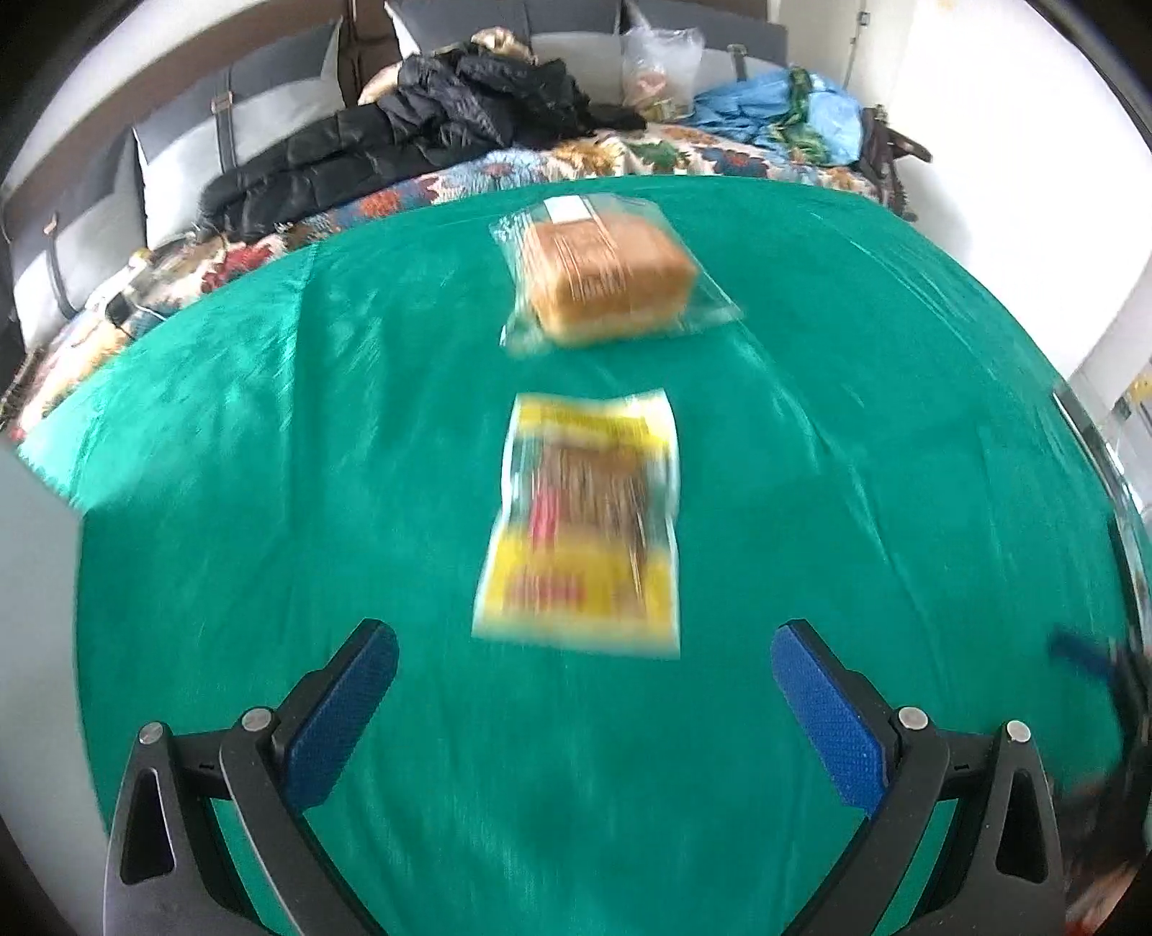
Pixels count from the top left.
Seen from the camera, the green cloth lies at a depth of 17.3 centimeters.
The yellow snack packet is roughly 6.8 centimeters across.
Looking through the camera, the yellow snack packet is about 15.8 centimeters away.
